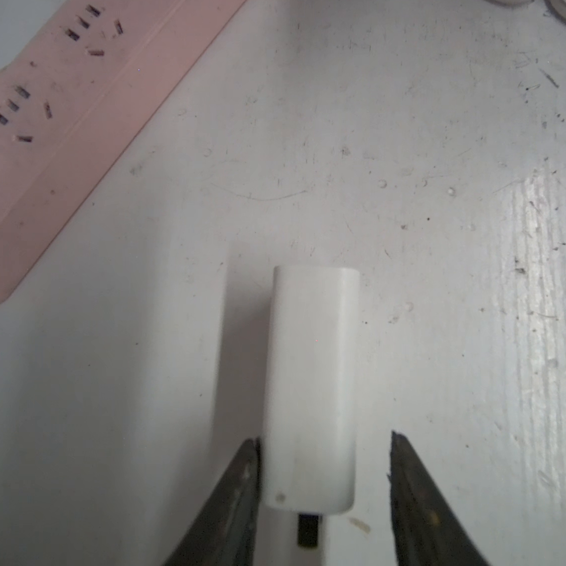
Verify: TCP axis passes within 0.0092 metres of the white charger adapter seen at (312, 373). No.
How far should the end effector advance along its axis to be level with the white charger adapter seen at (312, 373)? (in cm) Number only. 0.7
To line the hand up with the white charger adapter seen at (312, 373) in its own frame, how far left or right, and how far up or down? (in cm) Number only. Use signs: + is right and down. [-0.2, -2.1]
